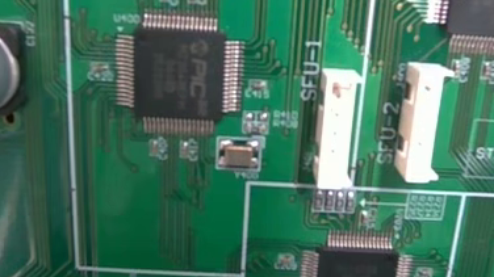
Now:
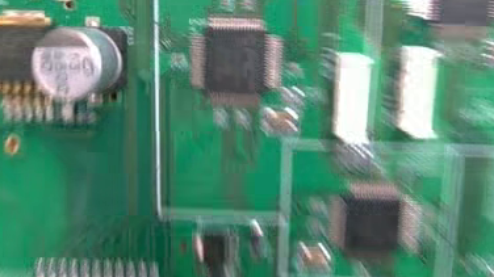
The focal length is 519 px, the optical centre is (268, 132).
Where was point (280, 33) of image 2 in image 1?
[241, 38]
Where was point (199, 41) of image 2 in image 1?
[128, 46]
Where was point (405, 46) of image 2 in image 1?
[408, 61]
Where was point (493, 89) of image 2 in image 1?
out of view
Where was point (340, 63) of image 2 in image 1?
[321, 81]
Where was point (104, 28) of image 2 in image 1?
out of view
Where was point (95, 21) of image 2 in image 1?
out of view
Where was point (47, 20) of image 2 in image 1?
out of view
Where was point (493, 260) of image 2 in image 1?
out of view
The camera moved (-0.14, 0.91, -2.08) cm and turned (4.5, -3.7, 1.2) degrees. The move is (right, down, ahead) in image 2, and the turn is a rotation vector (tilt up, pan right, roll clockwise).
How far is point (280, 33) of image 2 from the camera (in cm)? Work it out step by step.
Same point in image 1: (241, 38)
Lens distortion: small
Without the rotation = (241, 38) rotated by (-4.5, 3.7, -1.2) degrees = (273, 80)
Parallax in y = 80 - 33 = 47 px
Pixels from centre = 80 - 132 = -52 px
Depth = (focal length × move down - pixels from centre × move ahead) / parallax = (519 × 0.91 - (-52) × (-2.08)) / 47 = (472.29 - 108.16) / 47 = 364.13 / 47 = 7.7 cm
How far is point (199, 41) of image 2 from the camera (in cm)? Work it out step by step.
Same point in image 1: (128, 46)
Lens distortion: small
Without the rotation = (128, 46) rotated by (-4.5, 3.7, -1.2) degrees = (163, 91)
Parallax in y = 91 - 41 = 50 px
Pixels from centre = 91 - 132 = -41 px
Depth = (focal length × move down - pixels from centre × move ahead) / parallax = (519 × 0.91 - (-41) × (-2.08)) / 50 = (472.29 - 85.28) / 50 = 387.01 / 50 = 7.7 cm
